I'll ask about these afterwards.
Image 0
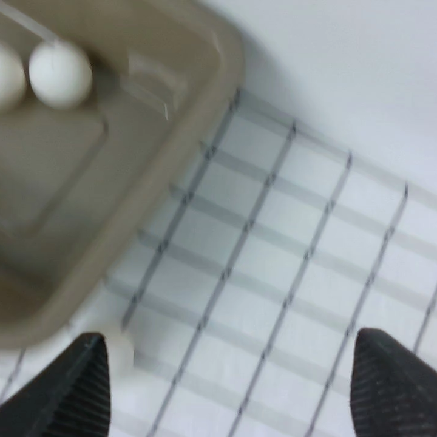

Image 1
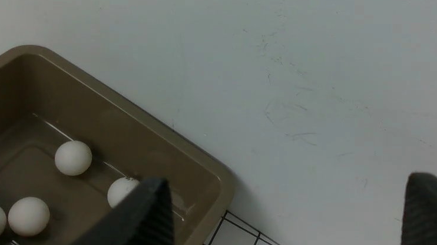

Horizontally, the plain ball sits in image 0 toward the left.
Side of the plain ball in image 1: left.
